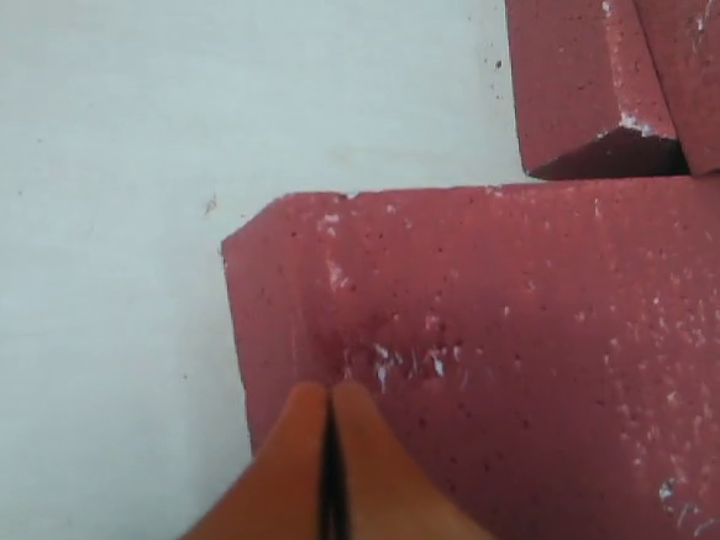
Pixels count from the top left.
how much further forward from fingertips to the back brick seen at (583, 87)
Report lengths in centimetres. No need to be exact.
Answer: about 14 centimetres
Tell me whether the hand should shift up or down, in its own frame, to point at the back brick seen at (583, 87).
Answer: up
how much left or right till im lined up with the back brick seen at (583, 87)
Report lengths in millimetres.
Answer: right: 96 millimetres
